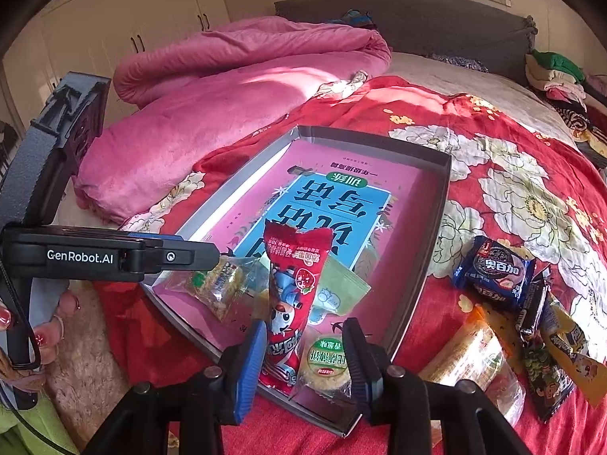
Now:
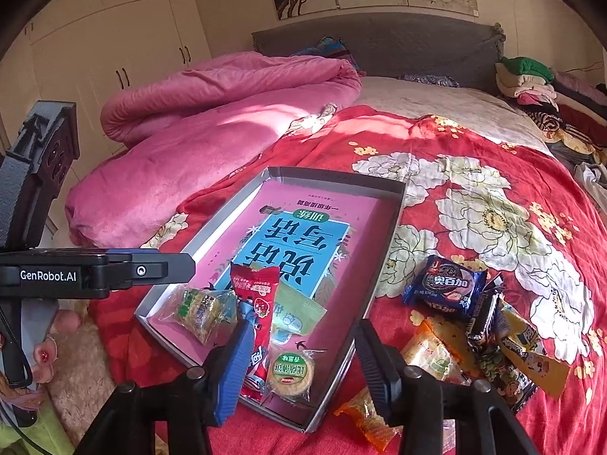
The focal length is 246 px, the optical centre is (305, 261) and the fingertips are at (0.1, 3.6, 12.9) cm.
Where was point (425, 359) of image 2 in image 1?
[479, 352]
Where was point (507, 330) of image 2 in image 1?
[556, 327]
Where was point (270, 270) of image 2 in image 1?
[321, 233]
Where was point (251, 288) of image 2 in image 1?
[293, 255]
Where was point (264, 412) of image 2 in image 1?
[291, 407]
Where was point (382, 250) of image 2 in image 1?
[430, 224]
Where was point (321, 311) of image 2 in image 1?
[364, 287]
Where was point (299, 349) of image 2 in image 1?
[336, 332]
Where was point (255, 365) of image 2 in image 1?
[288, 353]
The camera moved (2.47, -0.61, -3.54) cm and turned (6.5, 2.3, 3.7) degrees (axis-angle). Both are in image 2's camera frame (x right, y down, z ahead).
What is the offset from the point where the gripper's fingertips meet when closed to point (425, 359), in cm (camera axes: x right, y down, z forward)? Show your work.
In image 1: (479, 352)
Lens distortion: too large to triangulate
Estimated depth ≈ 15.7 cm
Right of the camera ≈ 8.9 cm
Down from the camera ≈ 7.3 cm
From the fingertips = (right, down, depth) - fingertips = (8.9, 7.3, 15.7) - (0.1, 3.6, 12.9) = (8.8, 3.7, 2.8) cm
Between the fingers? no
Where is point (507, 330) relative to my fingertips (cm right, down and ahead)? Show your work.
In image 1: (556, 327)
Lens distortion: too large to triangulate
Estimated depth ≈ 14.2 cm
Right of the camera ≈ 16.3 cm
Down from the camera ≈ 5.6 cm
From the fingertips = (right, down, depth) - fingertips = (16.3, 5.6, 14.2) - (0.1, 3.6, 12.9) = (16.2, 2.0, 1.3) cm
Between the fingers? no
